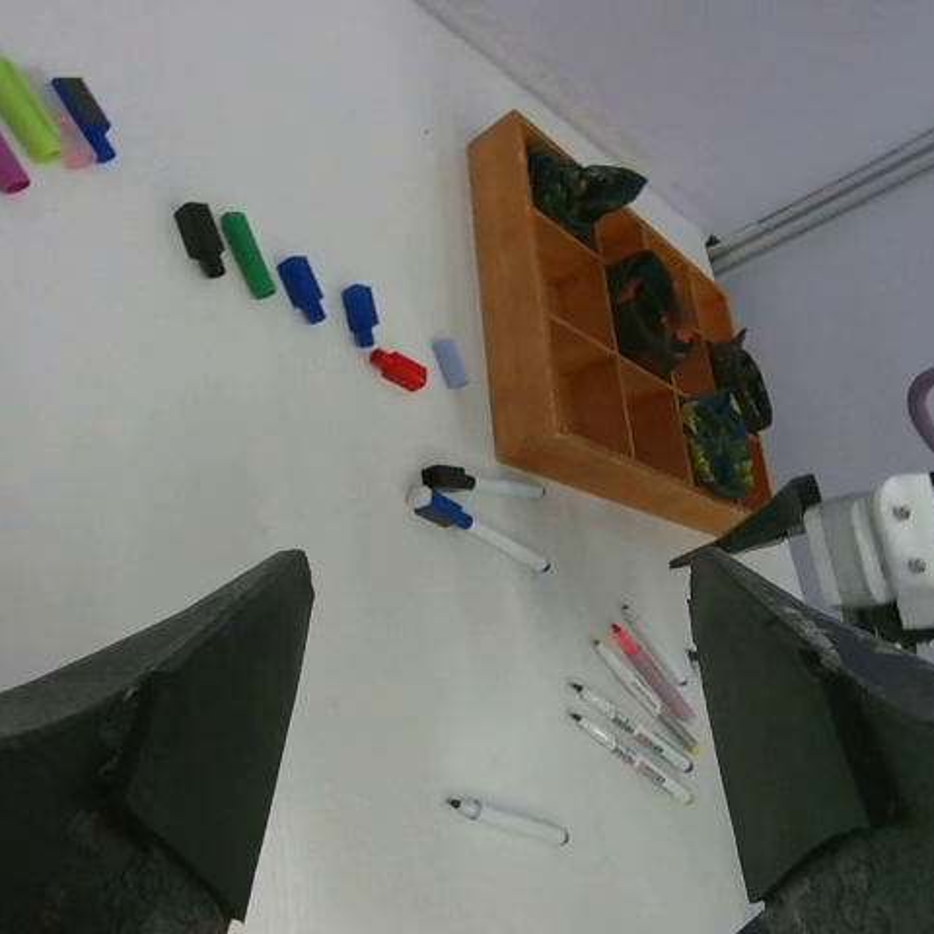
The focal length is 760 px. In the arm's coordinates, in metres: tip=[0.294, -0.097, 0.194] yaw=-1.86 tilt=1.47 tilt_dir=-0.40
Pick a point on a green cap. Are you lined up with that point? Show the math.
Green cap: pixel (234, 224)
Going straight down, the gripper lands at: (98, 715)
Error right in the image ≈ -0.003 m
Error up in the image ≈ 0.224 m
Image right, in the arm's axes = (cos(yaw), sin(yaw)) = (cos(-1.86), sin(-1.86)) = (-0.285, -0.958)
Image up, in the arm's axes = (-sin(yaw), cos(yaw)) = (0.958, -0.285)
Move = error right × image right + error up × image up = -0.003 × (-0.285, -0.958) + 0.224 × (0.958, -0.285) = (0.215, -0.061) m
Target = tip + move = (0.294, -0.097) + (0.215, -0.061) = (0.509, -0.158) m
Length of the move = √(0.215² + (-0.061)²) = 0.223 m
Lined up (within 0.02 m)? 0.223 ≥ 0.02, so no
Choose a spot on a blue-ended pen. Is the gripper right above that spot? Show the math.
Blue-ended pen: pixel (442, 510)
Going straight down, the gripper lands at: (98, 715)
Error right in the image ≈ 0.141 m
Error up in the image ≈ 0.128 m
Image right, in the arm's axes = (cos(yaw), sin(yaw)) = (cos(-1.86), sin(-1.86)) = (-0.285, -0.958)
Image up, in the arm's axes = (-sin(yaw), cos(yaw)) = (0.958, -0.285)
Move = error right × image right + error up × image up = 0.141 × (-0.285, -0.958) + 0.128 × (0.958, -0.285) = (0.082, -0.172) m
Target = tip + move = (0.294, -0.097) + (0.082, -0.172) = (0.376, -0.269) m
Length of the move = √(0.082² + (-0.172)²) = 0.191 m
Lined up (within 0.02 m)? 0.191 ≥ 0.02, so no
